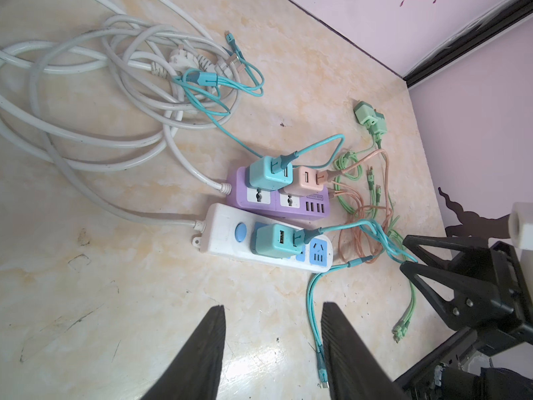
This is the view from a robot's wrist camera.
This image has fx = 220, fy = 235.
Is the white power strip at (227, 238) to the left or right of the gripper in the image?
Left.
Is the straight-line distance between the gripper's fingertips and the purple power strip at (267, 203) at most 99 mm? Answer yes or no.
No.
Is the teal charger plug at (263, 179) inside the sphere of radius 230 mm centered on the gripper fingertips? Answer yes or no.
Yes.
